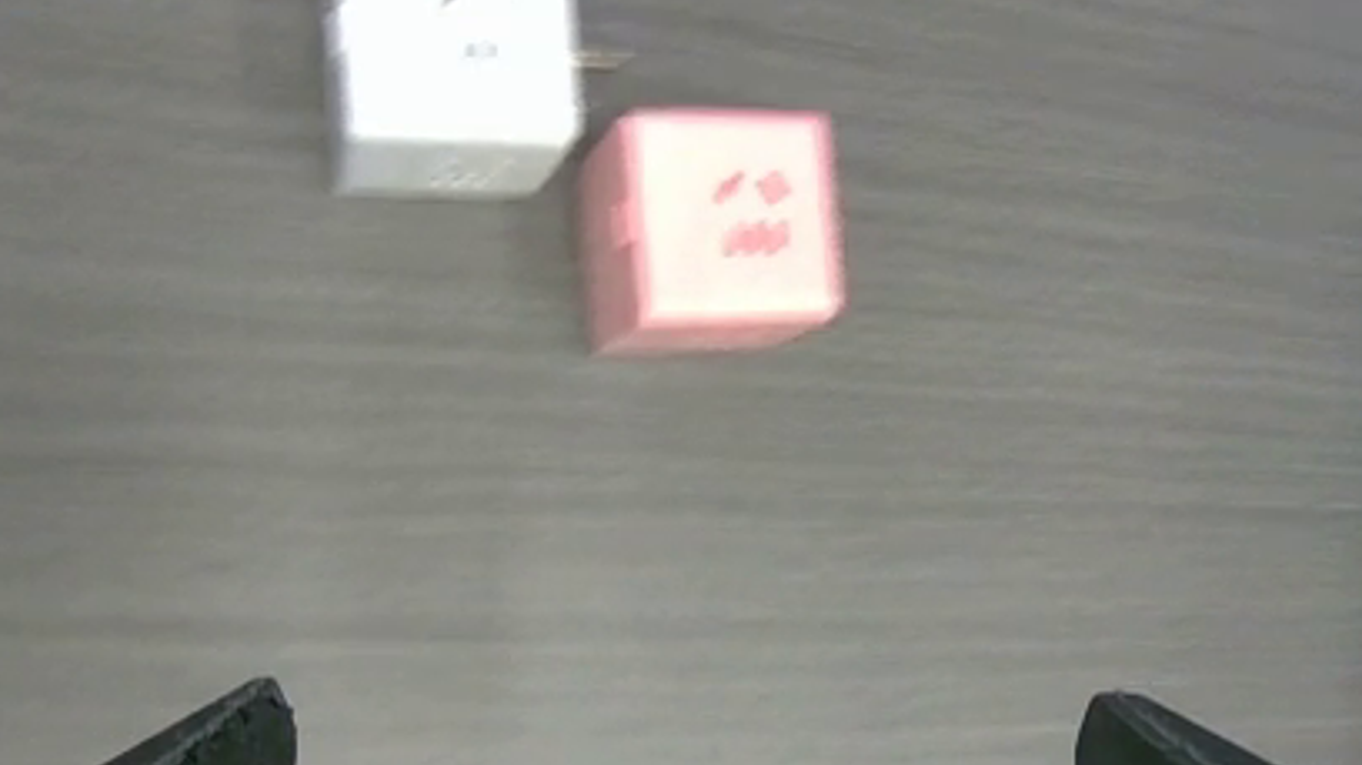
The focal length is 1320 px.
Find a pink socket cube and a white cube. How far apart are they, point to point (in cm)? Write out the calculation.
Pink socket cube: at (712, 235), depth ~ 36.6 cm
White cube: at (452, 8), depth ~ 34.3 cm
Difference in the image plane ~ 8.7 cm
Depth difference = 36.6 - 34.3 = 2.3 cm
Distance = sqrt(difference in the image plane**2 + depth difference**2) = sqrt(8.7**2 + 2.3**2) = 9.0 cm
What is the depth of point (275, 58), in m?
0.38
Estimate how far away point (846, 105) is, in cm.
44.8
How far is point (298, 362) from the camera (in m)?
0.39
